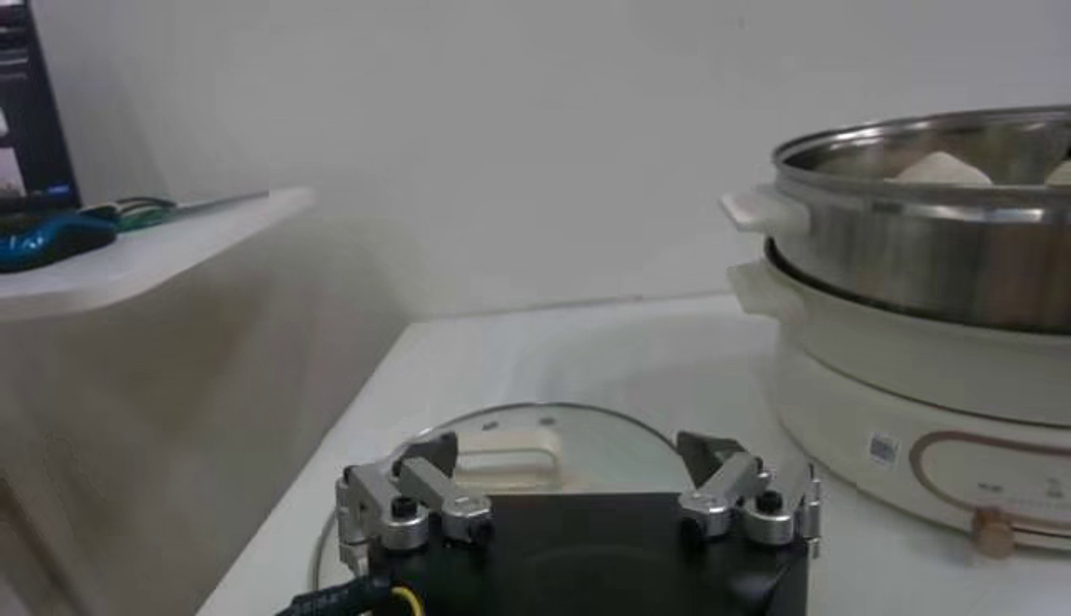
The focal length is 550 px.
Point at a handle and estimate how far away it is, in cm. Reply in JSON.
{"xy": [763, 213], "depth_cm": 36.3}
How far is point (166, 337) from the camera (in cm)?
84.6
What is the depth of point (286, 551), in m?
0.41
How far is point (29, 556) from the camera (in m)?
1.02
